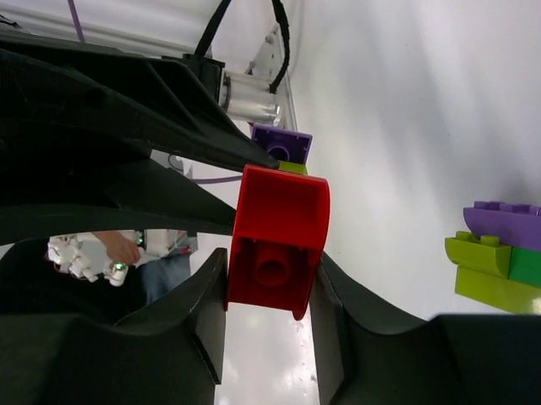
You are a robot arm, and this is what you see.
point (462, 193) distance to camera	0.25 m
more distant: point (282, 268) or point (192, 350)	point (282, 268)
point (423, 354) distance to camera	0.04 m
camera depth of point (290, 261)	0.13 m
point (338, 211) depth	0.37 m
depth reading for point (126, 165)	0.19 m
